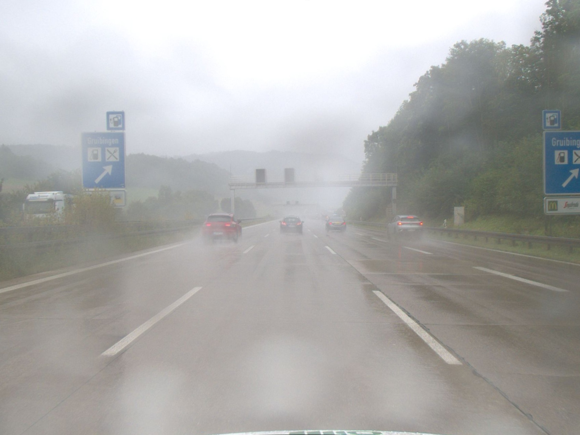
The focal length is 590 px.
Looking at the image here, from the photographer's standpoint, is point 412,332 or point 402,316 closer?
point 412,332

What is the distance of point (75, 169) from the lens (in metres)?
26.8

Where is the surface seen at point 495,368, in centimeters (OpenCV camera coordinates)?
(213, 149, 601)

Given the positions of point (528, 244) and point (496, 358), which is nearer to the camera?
point (496, 358)

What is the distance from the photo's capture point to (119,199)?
27.1m

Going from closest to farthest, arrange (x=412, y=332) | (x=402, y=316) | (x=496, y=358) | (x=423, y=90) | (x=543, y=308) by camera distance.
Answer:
(x=496, y=358), (x=412, y=332), (x=402, y=316), (x=543, y=308), (x=423, y=90)

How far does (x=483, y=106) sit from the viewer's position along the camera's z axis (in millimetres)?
27295

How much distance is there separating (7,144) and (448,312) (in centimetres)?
2254

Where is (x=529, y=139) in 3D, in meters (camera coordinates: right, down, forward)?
(10.64, -3.32, 25.74)

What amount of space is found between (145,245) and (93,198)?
312cm

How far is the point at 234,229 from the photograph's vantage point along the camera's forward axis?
3044 cm

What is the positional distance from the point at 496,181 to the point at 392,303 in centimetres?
1928

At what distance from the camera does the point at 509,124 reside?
27.0m

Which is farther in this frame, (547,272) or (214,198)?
(214,198)

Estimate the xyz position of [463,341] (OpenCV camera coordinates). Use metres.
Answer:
(2.20, 1.50, 7.37)

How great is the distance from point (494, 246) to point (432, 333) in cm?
2272

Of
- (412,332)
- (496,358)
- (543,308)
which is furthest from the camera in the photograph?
(543,308)

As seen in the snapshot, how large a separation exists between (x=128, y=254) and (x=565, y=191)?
2030 cm

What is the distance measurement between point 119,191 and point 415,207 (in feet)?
135

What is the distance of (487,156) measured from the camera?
27478 millimetres

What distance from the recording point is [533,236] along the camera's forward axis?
25.8 m

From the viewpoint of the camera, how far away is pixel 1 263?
45.9 ft

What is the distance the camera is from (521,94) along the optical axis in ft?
87.8
